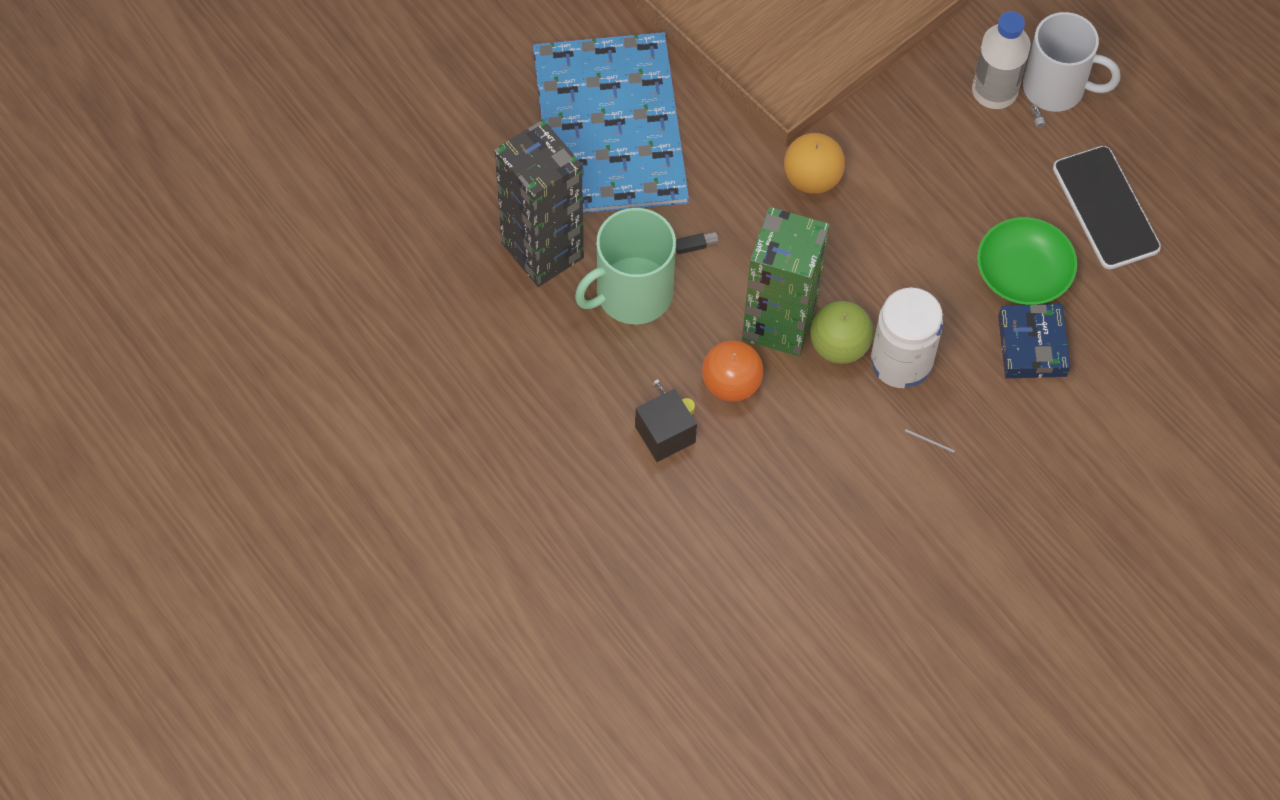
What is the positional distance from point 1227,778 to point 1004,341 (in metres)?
0.557

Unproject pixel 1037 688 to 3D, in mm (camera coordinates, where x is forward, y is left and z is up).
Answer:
(2824, -434, -315)

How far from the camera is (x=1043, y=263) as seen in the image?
305.0 cm

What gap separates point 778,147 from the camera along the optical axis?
3.120m

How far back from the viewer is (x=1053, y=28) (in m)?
3.112

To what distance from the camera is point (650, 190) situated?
3.078 metres

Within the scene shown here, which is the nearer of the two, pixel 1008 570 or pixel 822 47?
pixel 1008 570

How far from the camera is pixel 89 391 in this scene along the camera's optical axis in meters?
2.968

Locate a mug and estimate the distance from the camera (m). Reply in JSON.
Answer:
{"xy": [1064, 62], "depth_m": 3.173}

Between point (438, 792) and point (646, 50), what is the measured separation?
96.3 cm

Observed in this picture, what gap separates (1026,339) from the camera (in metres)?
2.981

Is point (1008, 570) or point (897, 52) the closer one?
point (1008, 570)

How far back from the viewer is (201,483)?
114.92 inches

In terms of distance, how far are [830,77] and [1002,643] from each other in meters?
0.752

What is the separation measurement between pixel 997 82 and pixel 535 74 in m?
0.560

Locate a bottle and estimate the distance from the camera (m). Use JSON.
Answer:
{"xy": [1001, 62], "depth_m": 3.058}

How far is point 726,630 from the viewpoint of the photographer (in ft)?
9.347

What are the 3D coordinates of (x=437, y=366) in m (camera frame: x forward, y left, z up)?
(2.987, 0.234, 0.039)
